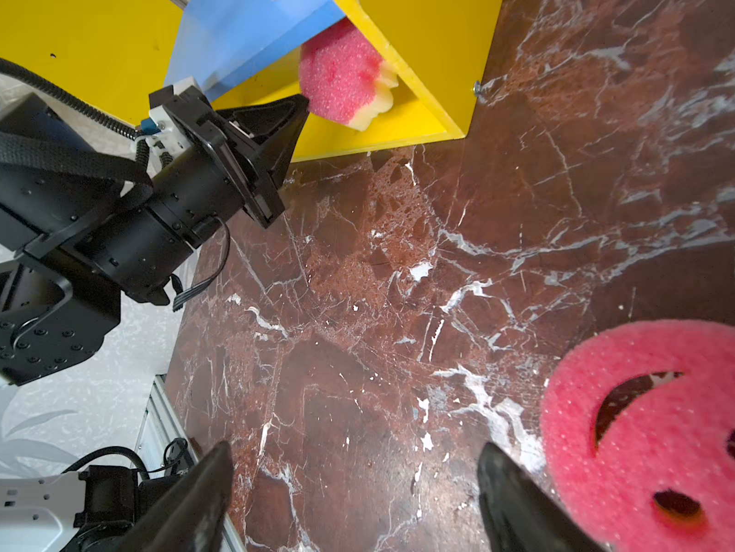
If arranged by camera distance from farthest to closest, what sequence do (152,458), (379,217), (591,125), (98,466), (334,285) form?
(152,458) → (98,466) → (334,285) → (379,217) → (591,125)

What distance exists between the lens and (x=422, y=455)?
0.767 ft

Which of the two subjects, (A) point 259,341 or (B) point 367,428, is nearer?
(B) point 367,428

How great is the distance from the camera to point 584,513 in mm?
142

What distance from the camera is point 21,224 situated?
0.170 m

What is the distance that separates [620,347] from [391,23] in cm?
20.0

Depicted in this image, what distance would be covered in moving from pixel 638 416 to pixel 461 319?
0.111m

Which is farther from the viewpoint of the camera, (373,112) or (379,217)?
(379,217)

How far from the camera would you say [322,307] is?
34.3 centimetres

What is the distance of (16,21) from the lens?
381 mm

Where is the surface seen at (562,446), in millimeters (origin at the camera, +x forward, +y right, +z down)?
(151, 91, 75)

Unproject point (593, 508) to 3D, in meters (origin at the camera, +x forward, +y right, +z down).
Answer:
(0.140, 0.098, 0.095)

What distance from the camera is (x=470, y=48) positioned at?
0.247 metres

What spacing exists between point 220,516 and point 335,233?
29.1 centimetres

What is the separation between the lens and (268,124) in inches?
10.73

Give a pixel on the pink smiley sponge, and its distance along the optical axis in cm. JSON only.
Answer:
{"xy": [685, 430], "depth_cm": 12.8}

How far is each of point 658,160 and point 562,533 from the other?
201mm

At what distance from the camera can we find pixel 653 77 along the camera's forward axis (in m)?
0.190
